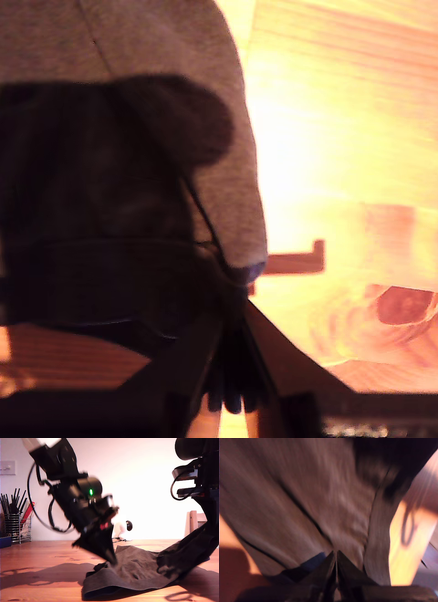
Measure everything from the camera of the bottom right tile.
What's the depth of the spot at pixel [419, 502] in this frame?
About 23.2 centimetres
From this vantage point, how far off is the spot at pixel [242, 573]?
About 12.9 centimetres
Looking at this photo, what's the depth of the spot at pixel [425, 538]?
About 23.5 centimetres
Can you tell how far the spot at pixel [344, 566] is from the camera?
About 10.1 centimetres
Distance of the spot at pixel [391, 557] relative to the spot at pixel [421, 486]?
About 12.0 centimetres
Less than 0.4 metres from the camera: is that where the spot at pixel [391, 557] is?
Yes
